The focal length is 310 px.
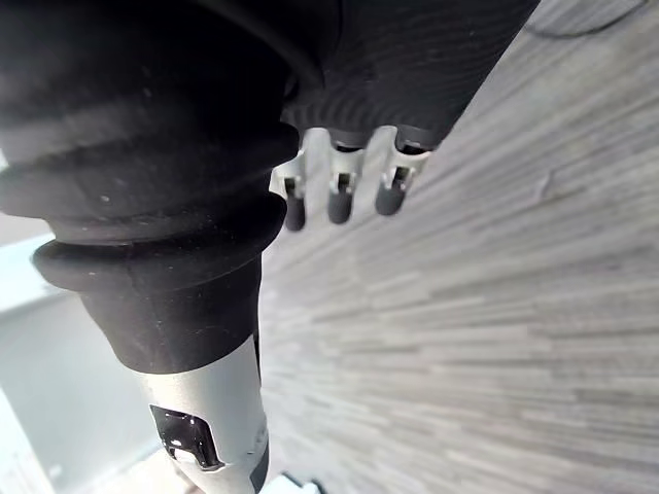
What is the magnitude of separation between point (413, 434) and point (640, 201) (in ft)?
3.308

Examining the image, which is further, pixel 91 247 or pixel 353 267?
pixel 353 267

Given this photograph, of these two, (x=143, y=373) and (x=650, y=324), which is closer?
(x=143, y=373)

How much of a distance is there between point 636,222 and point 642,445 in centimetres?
42.5

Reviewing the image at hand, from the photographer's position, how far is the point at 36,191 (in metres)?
0.050

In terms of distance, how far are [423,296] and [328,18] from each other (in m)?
0.830

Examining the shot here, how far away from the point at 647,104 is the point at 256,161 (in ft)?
1.899

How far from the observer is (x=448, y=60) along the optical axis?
2.82 inches

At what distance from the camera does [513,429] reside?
30.21 inches

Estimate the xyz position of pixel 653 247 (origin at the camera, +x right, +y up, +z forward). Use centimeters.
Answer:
(48.5, 1.6, 44.0)

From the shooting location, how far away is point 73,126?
45 millimetres

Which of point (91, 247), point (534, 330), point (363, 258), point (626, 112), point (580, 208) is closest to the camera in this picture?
point (91, 247)

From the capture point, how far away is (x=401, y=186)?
0.488 ft

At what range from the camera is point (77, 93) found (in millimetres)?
43

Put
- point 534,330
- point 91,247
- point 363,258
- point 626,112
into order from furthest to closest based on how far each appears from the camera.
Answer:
point 363,258 > point 534,330 > point 626,112 > point 91,247

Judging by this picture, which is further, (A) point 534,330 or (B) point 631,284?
(A) point 534,330

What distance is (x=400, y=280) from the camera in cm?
87.2

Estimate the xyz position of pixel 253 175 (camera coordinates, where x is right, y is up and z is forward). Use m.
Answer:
(-0.013, 0.016, 0.062)

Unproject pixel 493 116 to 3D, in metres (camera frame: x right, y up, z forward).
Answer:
(0.304, 0.245, 0.538)

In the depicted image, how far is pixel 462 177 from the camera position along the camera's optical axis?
2.038 feet

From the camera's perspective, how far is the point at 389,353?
3.446 feet

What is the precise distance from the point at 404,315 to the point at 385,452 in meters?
0.814

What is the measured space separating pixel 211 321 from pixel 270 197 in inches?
1.25
